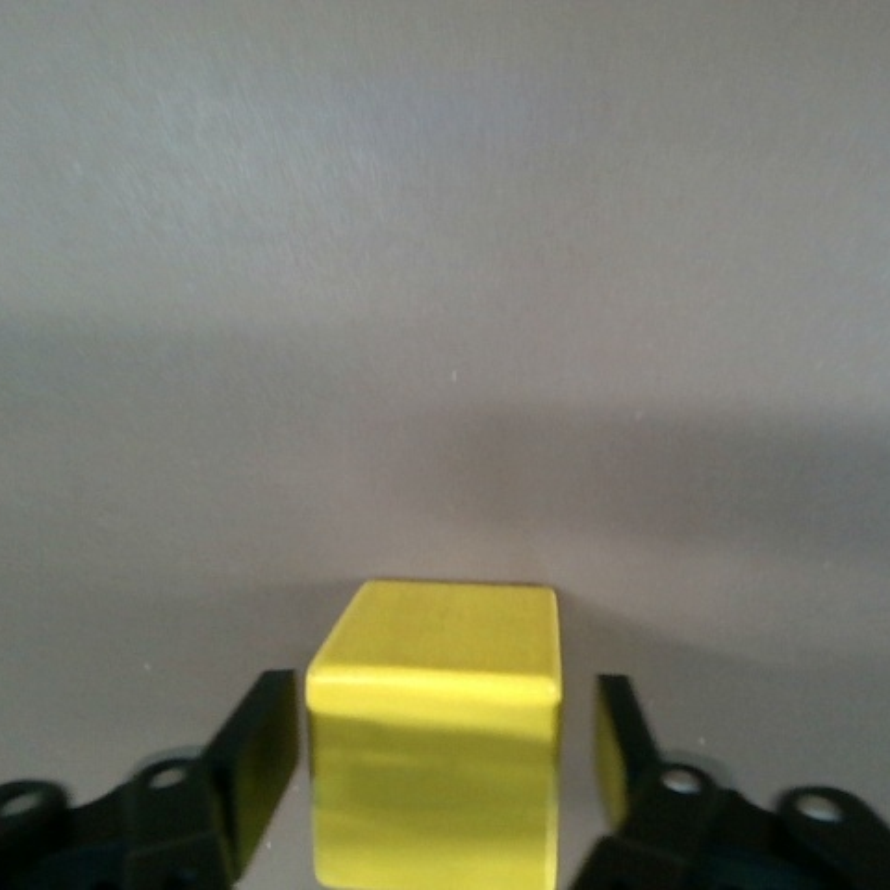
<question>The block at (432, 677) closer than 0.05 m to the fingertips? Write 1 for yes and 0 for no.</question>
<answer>1</answer>
